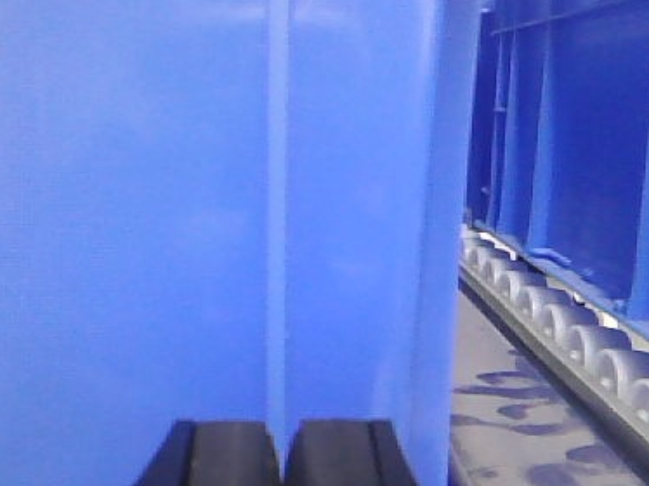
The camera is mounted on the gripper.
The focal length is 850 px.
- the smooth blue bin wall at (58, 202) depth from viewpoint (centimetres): 17.4
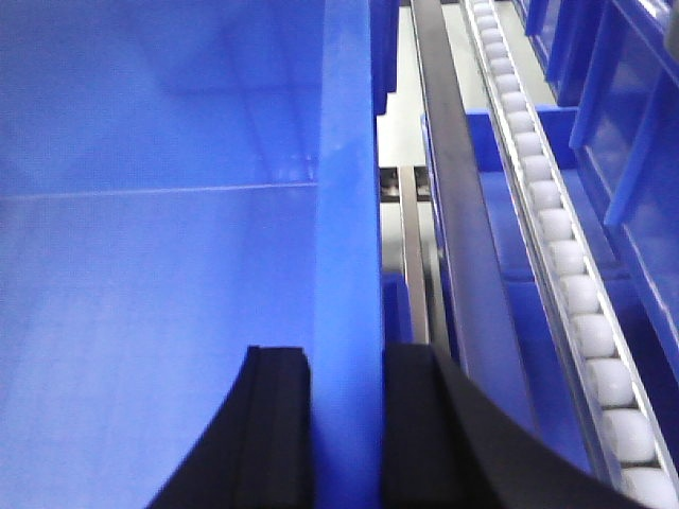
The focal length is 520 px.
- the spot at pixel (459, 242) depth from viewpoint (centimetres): 38.4
